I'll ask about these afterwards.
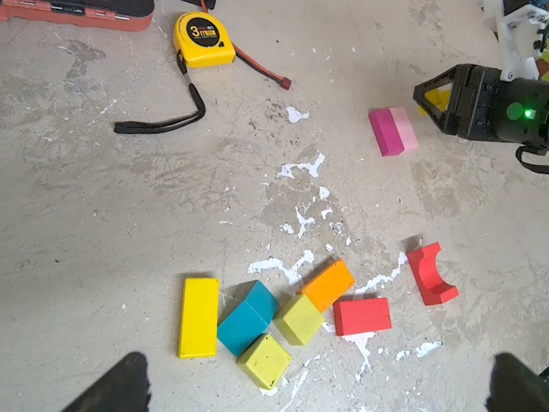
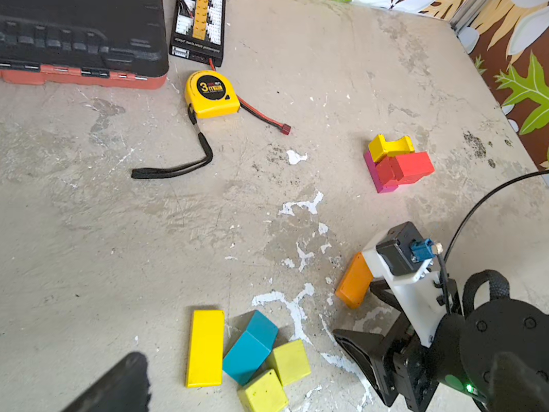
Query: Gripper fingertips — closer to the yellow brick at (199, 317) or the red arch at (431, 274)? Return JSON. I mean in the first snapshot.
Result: {"result": "yellow brick"}
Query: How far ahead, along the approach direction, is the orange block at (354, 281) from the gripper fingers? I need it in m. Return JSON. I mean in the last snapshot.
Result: {"result_m": 0.24}
